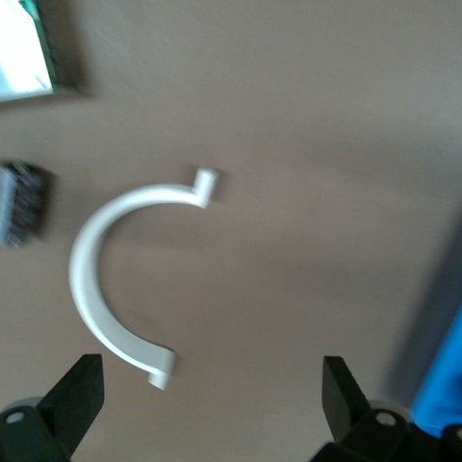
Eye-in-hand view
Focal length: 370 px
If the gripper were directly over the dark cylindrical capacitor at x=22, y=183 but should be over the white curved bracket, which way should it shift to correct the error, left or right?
right
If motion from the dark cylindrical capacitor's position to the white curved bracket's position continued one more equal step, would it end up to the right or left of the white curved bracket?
right
